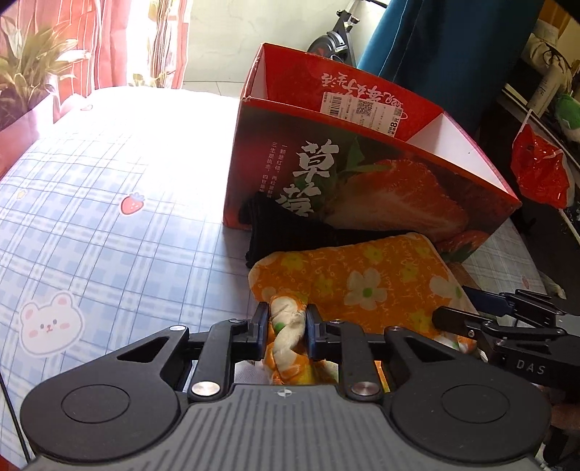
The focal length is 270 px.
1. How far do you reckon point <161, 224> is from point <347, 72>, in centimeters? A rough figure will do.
32
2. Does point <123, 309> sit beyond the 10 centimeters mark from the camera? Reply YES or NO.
YES
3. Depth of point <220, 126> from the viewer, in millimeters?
364
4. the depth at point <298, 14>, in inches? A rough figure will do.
55
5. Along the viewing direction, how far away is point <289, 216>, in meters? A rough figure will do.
0.22
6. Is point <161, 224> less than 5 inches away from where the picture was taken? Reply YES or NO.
NO
